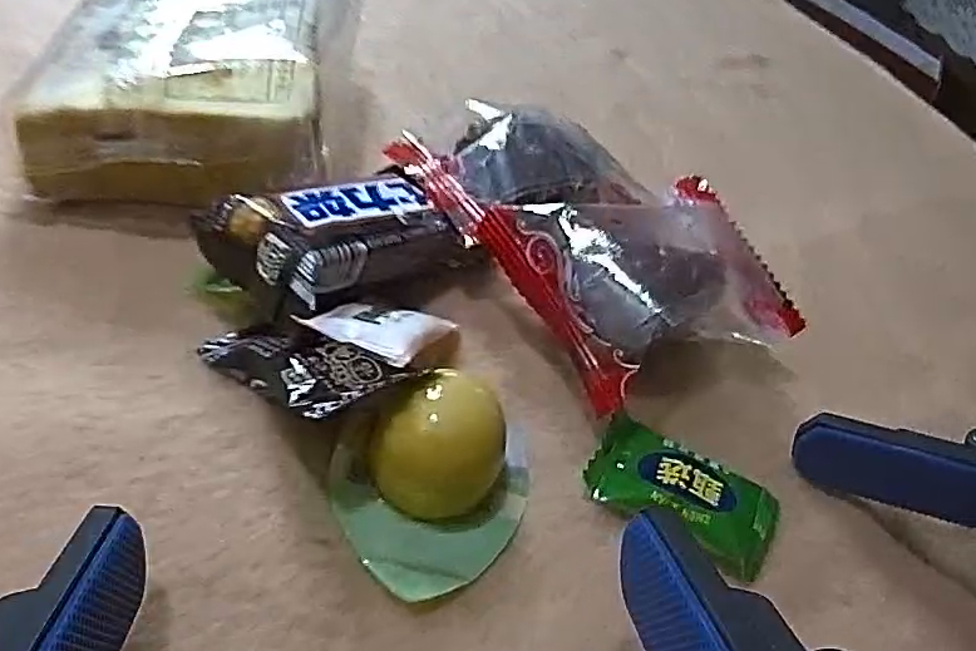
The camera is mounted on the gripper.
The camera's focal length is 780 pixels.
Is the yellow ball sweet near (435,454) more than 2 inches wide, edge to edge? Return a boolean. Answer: False
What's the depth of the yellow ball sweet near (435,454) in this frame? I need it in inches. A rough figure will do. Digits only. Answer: 6
